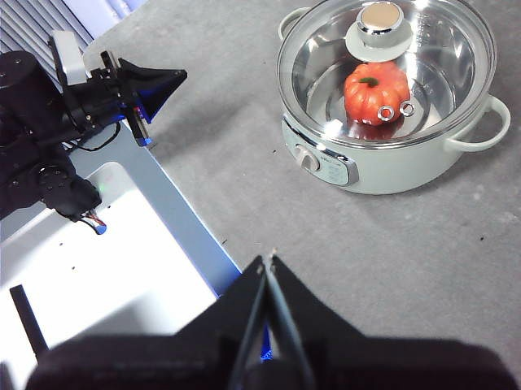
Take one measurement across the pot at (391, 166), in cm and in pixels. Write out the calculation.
Real span ≈ 23.1 cm
Opposite edges: (280, 97), (496, 97)
Span in pixels = 496 − 280 = 216 px
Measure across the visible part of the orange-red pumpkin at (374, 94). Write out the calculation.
Real span ≈ 7.8 cm
Opposite edges: (343, 96), (409, 92)
Span in pixels = √((409 − 343)² + (96 − 92)²) = 66 px
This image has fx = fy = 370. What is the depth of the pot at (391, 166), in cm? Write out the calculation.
Distance from the camera = focal length × real span ÷ span in pixels = 370 × 23.1 ÷ 216 = 39.6 cm
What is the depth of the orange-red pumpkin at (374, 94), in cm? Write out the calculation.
Distance from the camera = focal length × real span ÷ span in pixels = 370 × 7.8 ÷ 66 = 43.7 cm
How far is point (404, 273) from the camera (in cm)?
44.9
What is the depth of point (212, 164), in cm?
58.0
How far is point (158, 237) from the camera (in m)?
0.544
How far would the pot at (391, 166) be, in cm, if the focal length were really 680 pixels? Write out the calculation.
Distance from the camera = focal length × real span ÷ span in pixels = 680 × 23.1 ÷ 216 = 72.7 cm
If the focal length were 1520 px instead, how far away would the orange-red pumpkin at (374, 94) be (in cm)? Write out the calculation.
Distance from the camera = focal length × real span ÷ span in pixels = 1520 × 7.8 ÷ 66 = 179.6 cm
